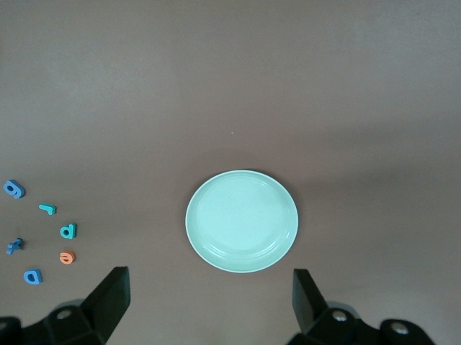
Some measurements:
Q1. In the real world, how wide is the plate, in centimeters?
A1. 19.7

